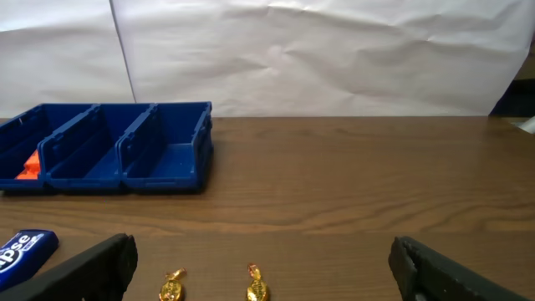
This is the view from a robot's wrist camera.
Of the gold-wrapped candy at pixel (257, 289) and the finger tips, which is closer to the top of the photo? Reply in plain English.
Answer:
The finger tips are closer to the top edge than the gold-wrapped candy at pixel (257, 289).
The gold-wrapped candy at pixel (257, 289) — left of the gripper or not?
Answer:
yes
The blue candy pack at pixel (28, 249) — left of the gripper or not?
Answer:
yes
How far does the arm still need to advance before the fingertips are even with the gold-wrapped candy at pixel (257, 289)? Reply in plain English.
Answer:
Moving straight along its axis, the tool tip reaches the level of the gold-wrapped candy at pixel (257, 289) after 85 millimetres.
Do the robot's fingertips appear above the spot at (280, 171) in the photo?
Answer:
No.
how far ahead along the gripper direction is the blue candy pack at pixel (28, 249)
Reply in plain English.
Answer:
The fingertips would come level with the blue candy pack at pixel (28, 249) after a forward move of 117 millimetres.
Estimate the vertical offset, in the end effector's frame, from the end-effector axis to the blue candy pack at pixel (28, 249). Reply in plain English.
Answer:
For the arm to point straight at the blue candy pack at pixel (28, 249), its up/down shift in the gripper's own frame is 141 millimetres down.
